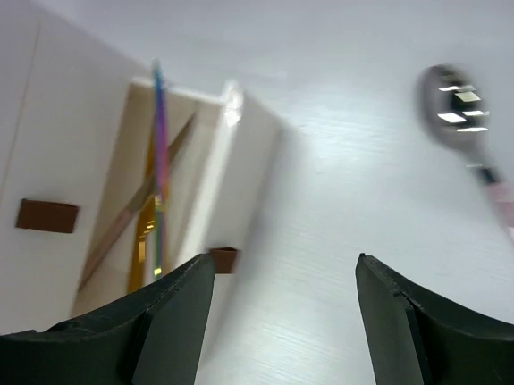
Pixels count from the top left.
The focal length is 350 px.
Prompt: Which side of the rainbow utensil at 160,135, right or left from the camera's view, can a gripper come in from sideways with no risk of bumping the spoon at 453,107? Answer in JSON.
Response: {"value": "left"}

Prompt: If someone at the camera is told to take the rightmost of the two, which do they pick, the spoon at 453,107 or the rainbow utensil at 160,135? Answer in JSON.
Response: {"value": "the spoon"}

